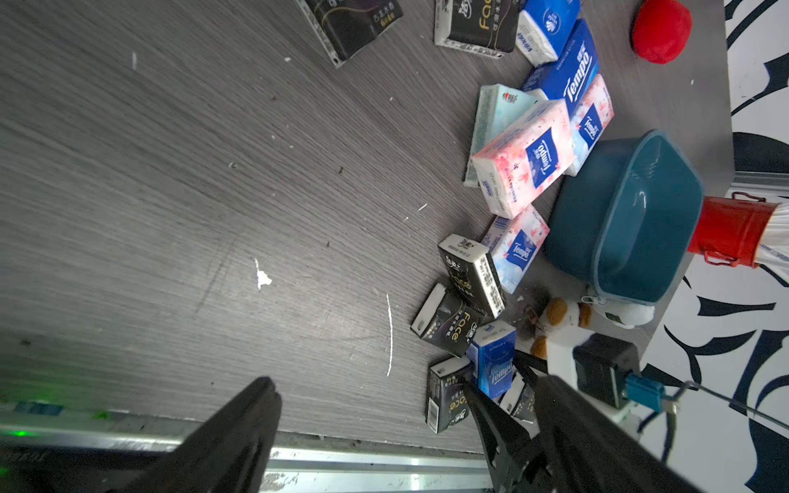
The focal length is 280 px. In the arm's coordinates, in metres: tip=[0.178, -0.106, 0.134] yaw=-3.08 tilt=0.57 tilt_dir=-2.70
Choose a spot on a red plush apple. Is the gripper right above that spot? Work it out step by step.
Red plush apple: pixel (664, 21)
Going straight down, the gripper lands at: (313, 273)
Offset right in the image ~ 0.365 m
Offset up in the image ~ 0.203 m
Image right, in the arm's axes = (cos(yaw), sin(yaw)) = (cos(-3.08), sin(-3.08)) = (-0.998, -0.062)
Image up, in the arm's axes = (-sin(yaw), cos(yaw)) = (0.062, -0.998)
Move = offset right * image right + offset up * image up = 0.365 * (-0.998, -0.062) + 0.203 * (0.062, -0.998) = (-0.352, -0.225) m
Goal = tip + move = (0.178, -0.106) + (-0.352, -0.225) = (-0.174, -0.331) m
Distance to move = sqrt((-0.352)**2 + (-0.225)**2) = 0.418 m
Lined up (within 0.02 m)? 0.418 >= 0.02, so no
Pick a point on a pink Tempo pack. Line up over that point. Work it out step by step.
Pink Tempo pack: pixel (530, 155)
Going straight down, the gripper lands at: (313, 273)
Offset right in the image ~ 0.139 m
Offset up in the image ~ 0.076 m
Image right, in the arm's axes = (cos(yaw), sin(yaw)) = (cos(-3.08), sin(-3.08)) = (-0.998, -0.062)
Image up, in the arm's axes = (-sin(yaw), cos(yaw)) = (0.062, -0.998)
Move = offset right * image right + offset up * image up = 0.139 * (-0.998, -0.062) + 0.076 * (0.062, -0.998) = (-0.134, -0.084) m
Goal = tip + move = (0.178, -0.106) + (-0.134, -0.084) = (0.044, -0.190) m
Distance to move = sqrt((-0.134)**2 + (-0.084)**2) = 0.158 m
Lined up before moving (within 0.02 m)? 0.158 >= 0.02, so no
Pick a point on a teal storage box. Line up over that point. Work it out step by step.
Teal storage box: pixel (628, 208)
Going straight down, the gripper lands at: (313, 273)
Offset right in the image ~ 0.436 m
Offset up in the image ~ 0.009 m
Image right, in the arm's axes = (cos(yaw), sin(yaw)) = (cos(-3.08), sin(-3.08)) = (-0.998, -0.062)
Image up, in the arm's axes = (-sin(yaw), cos(yaw)) = (0.062, -0.998)
Move = offset right * image right + offset up * image up = 0.436 * (-0.998, -0.062) + 0.009 * (0.062, -0.998) = (-0.435, -0.036) m
Goal = tip + move = (0.178, -0.106) + (-0.435, -0.036) = (-0.257, -0.142) m
Distance to move = sqrt((-0.435)**2 + (-0.036)**2) = 0.436 m
Lined up before moving (within 0.02 m)? 0.436 >= 0.02, so no
